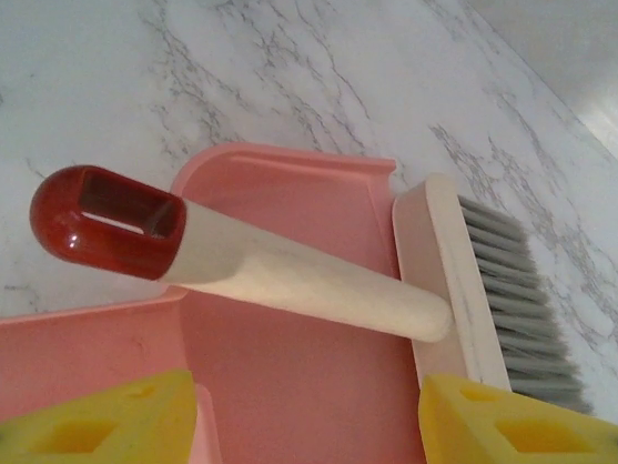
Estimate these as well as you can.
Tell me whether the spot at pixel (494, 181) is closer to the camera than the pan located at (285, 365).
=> No.
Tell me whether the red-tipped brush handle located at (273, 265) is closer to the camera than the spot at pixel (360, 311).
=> Yes.
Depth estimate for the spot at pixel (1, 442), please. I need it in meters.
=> Maybe 0.063 m.
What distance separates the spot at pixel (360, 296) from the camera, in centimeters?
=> Around 14.7 cm.
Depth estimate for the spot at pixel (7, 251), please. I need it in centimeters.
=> 13.9 cm, roughly.
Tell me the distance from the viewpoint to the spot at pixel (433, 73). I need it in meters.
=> About 0.300 m.
